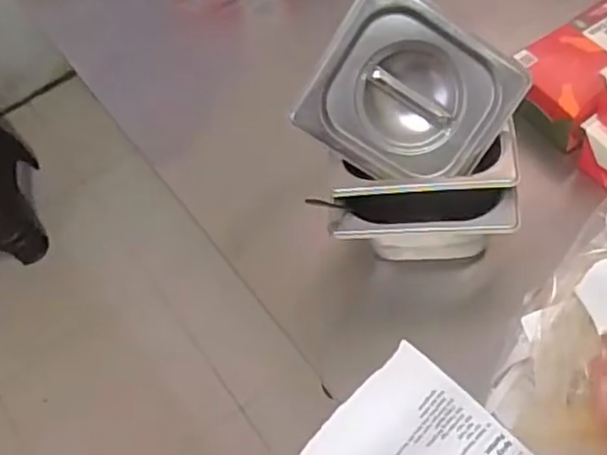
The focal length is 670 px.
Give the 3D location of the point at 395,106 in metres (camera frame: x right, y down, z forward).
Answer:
(0.090, -0.116, 0.631)

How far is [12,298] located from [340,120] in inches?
56.74

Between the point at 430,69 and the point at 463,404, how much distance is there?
0.37 metres

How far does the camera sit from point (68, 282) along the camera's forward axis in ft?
6.07

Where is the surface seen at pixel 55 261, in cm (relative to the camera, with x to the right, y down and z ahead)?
(-62.1, 8.7, 186.9)

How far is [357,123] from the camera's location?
0.64 metres

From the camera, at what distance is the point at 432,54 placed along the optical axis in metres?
0.60

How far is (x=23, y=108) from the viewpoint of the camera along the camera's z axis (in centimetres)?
204.8

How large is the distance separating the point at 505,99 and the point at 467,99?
0.04m

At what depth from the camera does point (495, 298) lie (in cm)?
76.7

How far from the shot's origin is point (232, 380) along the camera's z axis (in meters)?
1.50

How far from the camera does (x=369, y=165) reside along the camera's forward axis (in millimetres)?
651

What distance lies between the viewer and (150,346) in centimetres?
149.2

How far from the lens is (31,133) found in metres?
2.08

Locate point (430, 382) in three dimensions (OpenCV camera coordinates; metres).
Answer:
(0.064, 0.077, 0.326)

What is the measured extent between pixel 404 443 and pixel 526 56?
1.787 feet
